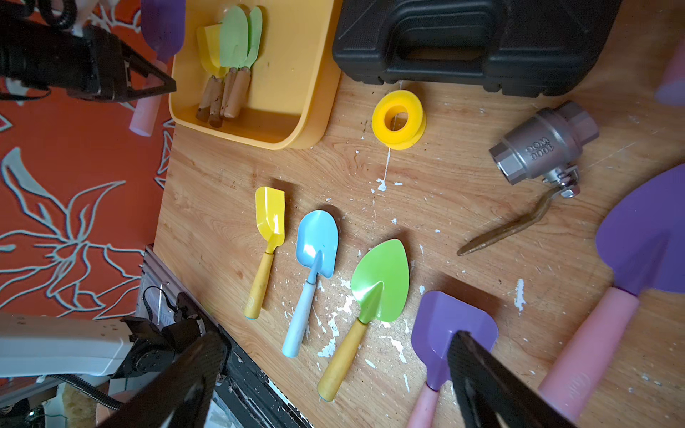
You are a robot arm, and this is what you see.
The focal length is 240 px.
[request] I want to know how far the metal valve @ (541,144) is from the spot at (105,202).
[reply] 0.812 m
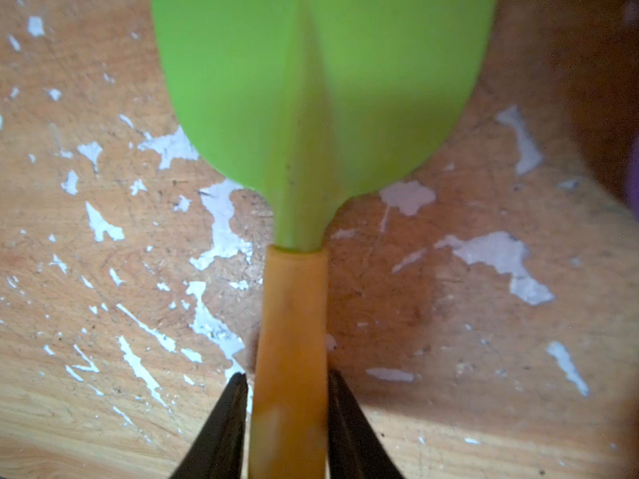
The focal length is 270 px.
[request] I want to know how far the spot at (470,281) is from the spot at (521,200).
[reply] 0.023 m
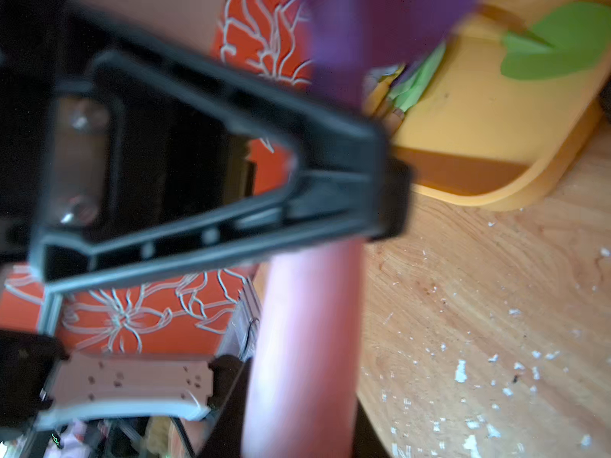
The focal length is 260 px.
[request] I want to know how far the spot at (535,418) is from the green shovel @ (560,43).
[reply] 0.322 m
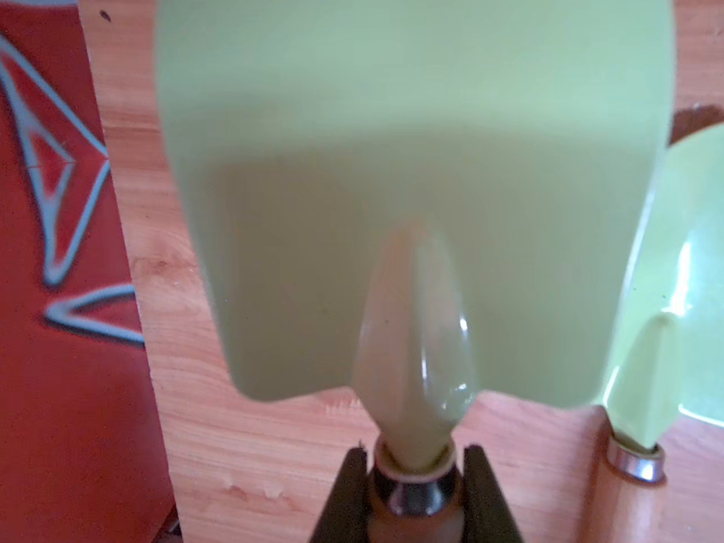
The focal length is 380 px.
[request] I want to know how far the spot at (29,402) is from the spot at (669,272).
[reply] 0.280 m
